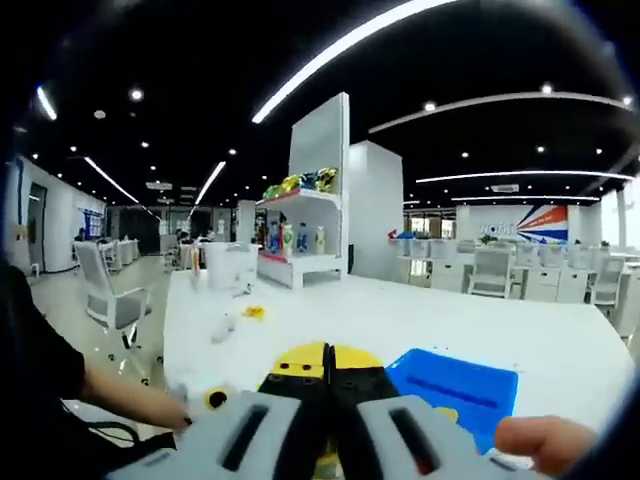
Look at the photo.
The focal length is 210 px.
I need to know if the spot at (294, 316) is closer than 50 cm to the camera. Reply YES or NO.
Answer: NO
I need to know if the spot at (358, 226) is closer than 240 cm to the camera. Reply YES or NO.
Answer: NO
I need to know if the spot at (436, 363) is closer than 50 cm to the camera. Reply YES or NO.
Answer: YES
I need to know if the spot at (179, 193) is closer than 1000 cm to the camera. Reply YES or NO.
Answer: YES
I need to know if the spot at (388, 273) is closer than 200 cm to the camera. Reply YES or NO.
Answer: NO
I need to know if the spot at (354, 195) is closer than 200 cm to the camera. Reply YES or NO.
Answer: NO
